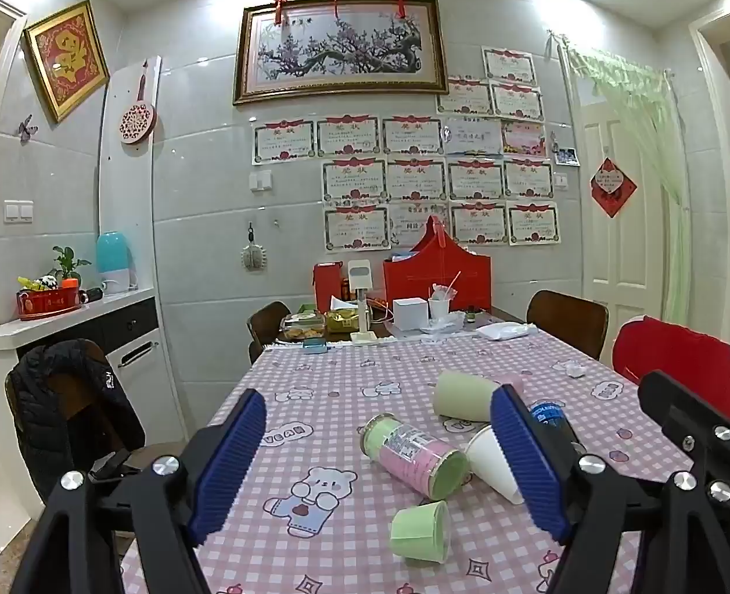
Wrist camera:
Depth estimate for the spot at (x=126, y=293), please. roughly 1.317 metres
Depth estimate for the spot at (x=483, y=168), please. roughly 1.462 metres
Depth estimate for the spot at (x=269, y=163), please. roughly 1.434 metres
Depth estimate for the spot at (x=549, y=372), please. roughly 0.690 metres
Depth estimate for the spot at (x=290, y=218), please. roughly 1.474 metres
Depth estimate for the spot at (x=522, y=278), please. roughly 1.541 metres
